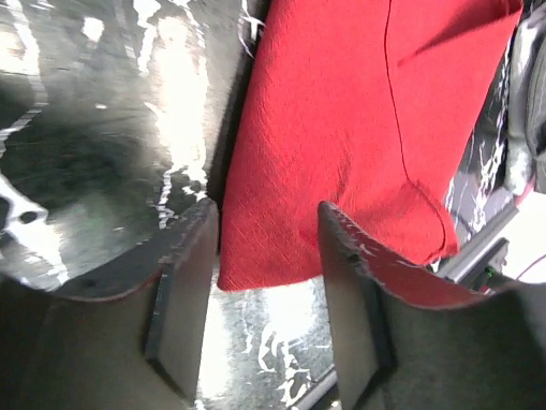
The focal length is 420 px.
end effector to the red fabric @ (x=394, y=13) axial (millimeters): 127
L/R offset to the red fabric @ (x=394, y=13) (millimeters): 67 right
